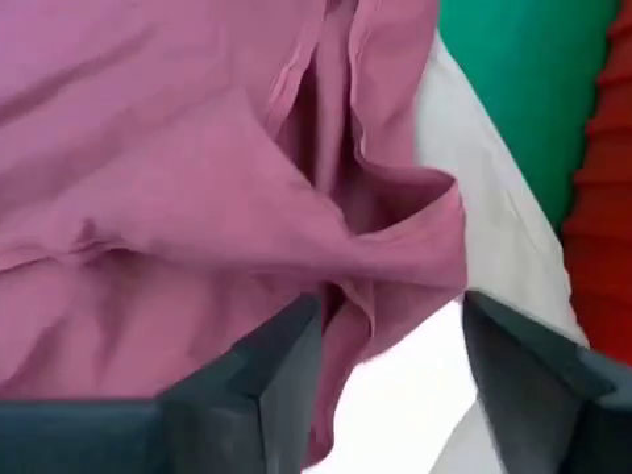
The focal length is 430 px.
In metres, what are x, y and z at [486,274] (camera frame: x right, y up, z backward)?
(0.077, -0.017, -0.187)

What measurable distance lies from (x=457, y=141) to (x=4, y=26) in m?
0.166

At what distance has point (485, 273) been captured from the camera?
18.7cm

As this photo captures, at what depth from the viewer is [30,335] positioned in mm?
141

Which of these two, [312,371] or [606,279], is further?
[606,279]

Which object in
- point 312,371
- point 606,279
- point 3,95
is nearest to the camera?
point 312,371

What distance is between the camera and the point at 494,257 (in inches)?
7.37

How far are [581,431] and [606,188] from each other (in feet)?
0.737

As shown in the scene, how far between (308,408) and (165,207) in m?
0.084

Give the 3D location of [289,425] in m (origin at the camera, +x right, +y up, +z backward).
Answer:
(-0.004, -0.029, -0.066)

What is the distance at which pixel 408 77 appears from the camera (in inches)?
6.69

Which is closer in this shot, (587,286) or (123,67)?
(123,67)

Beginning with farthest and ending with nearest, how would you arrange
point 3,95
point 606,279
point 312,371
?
point 606,279 > point 3,95 > point 312,371

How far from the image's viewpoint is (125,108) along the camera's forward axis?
15.1 cm

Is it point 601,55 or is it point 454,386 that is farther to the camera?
point 601,55

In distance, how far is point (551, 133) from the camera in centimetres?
24.7

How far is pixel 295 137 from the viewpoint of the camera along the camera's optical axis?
167 millimetres

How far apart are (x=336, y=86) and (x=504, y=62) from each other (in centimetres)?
12.9

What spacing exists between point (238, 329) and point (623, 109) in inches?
9.58

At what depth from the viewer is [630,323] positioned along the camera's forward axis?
0.662 ft

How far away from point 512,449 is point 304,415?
40 millimetres

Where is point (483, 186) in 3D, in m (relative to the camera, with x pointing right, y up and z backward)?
(0.075, 0.023, -0.185)

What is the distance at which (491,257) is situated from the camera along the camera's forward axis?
18.7cm
